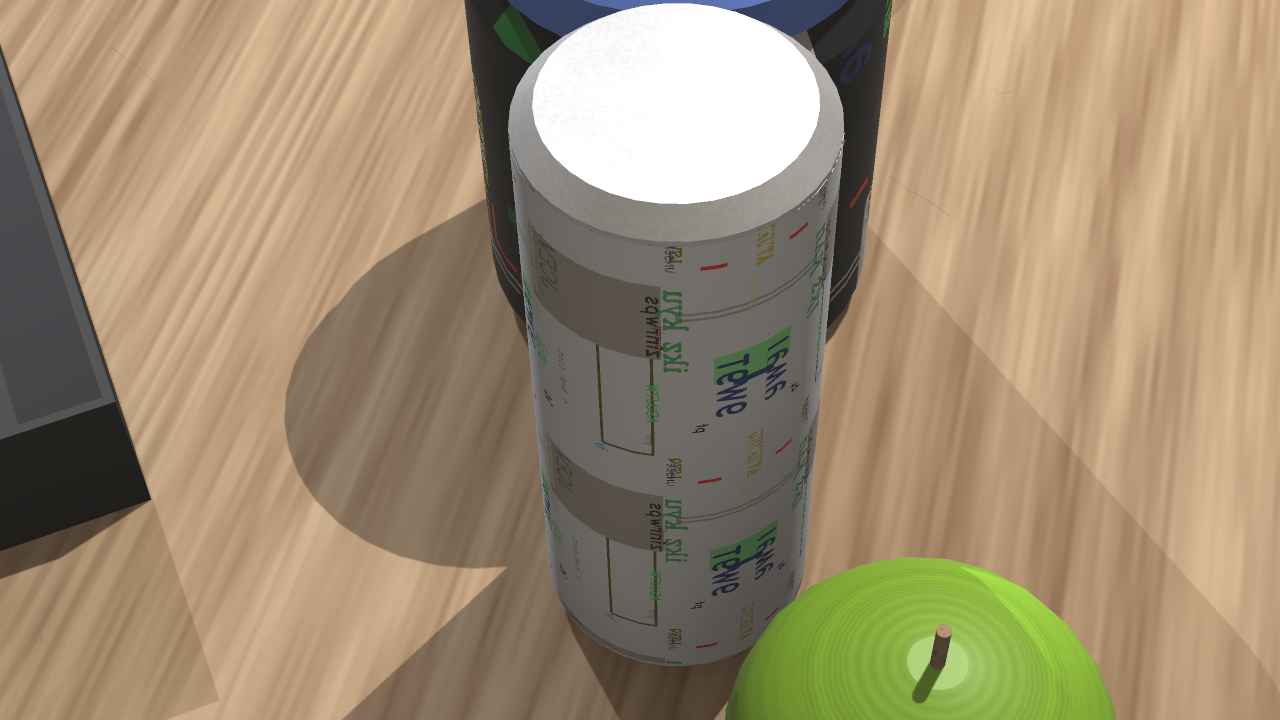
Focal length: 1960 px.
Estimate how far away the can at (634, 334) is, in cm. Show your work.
Actual size ≈ 5.1 cm
Opposite edges: (527, 334), (825, 334)
Apparent size = 825 − 527 = 298 px
Distance from the camera = focal length × actual size / apparent size = 1960 × 5.1 / 298 = 33.5 cm
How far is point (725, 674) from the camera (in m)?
0.395
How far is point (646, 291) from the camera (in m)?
0.303
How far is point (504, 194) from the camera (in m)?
0.417
